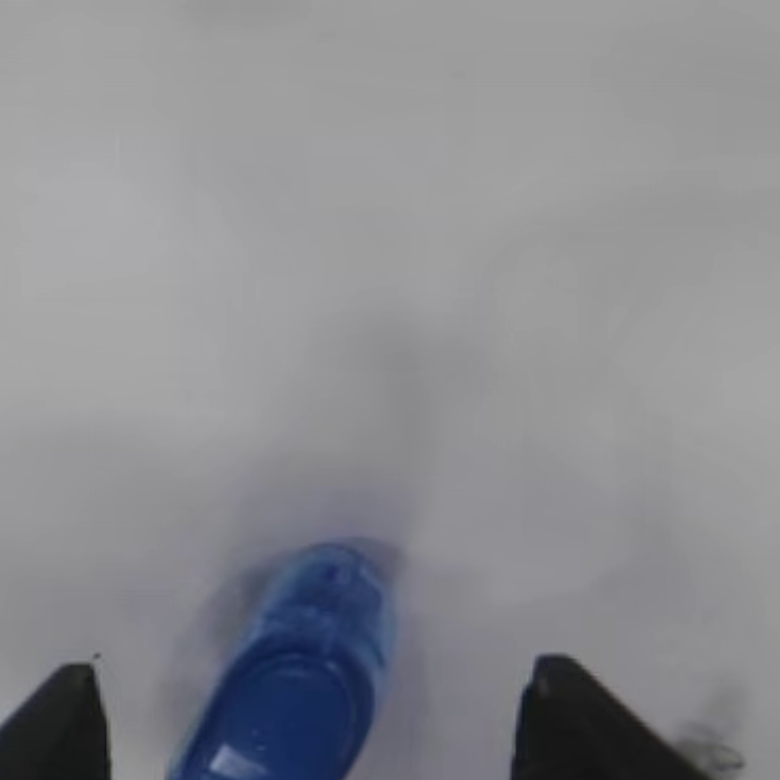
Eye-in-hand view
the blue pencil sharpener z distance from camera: 125 mm.
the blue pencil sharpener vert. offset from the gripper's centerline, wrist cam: Down 3 mm.
